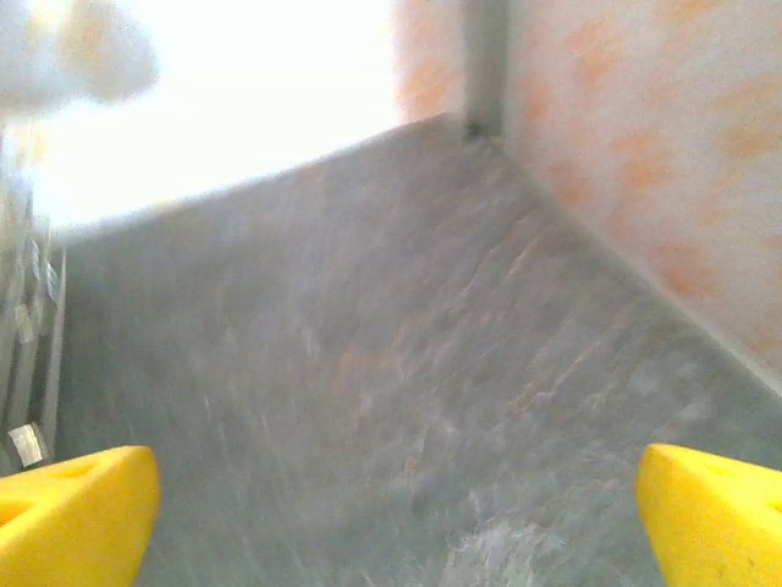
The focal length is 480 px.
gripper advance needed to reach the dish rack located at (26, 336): 23.1 cm
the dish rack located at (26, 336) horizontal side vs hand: left
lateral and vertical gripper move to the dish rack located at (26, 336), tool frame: left: 27.4 cm and down: 11.2 cm
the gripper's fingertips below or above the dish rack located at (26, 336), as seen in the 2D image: below
